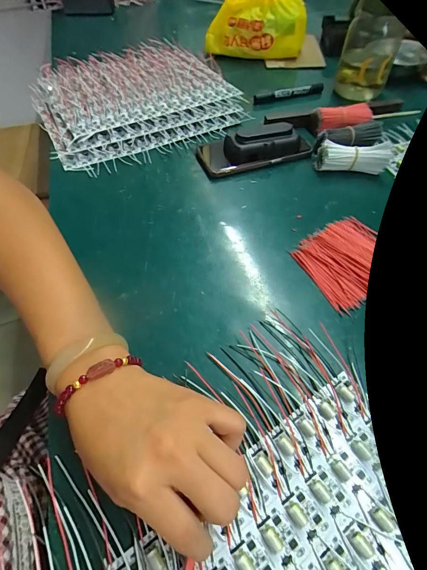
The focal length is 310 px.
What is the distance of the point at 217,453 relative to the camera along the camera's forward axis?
181 millimetres

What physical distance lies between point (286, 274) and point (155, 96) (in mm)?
390

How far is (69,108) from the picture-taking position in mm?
492

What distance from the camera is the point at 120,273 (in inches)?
13.30

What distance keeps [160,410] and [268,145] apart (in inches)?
15.07

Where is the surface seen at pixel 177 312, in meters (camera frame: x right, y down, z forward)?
(-0.036, 0.028, 0.310)

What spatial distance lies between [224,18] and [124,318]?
2.127 ft

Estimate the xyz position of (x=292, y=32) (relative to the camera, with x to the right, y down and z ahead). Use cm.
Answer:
(15.2, -48.9, 60.0)

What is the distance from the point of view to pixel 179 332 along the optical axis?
29.8cm

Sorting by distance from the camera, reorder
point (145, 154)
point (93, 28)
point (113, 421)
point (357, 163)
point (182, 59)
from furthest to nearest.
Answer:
point (93, 28) > point (182, 59) > point (145, 154) > point (357, 163) > point (113, 421)

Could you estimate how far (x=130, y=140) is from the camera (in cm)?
47.2

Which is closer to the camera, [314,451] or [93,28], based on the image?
[314,451]

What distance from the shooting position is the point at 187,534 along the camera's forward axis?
16.9cm

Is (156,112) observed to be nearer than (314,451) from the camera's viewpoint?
No

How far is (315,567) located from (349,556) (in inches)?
0.92

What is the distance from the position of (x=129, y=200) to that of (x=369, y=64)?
445 millimetres

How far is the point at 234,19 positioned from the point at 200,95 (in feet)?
0.734

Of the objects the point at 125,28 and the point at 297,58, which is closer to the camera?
the point at 297,58

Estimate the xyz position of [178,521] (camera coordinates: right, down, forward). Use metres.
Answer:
(-0.019, 0.127, 0.167)

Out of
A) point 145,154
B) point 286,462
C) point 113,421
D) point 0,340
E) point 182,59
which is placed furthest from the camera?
point 0,340

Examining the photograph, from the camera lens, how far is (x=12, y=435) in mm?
330

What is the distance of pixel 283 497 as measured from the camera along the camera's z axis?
219 millimetres

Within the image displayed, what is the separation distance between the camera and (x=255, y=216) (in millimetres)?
394
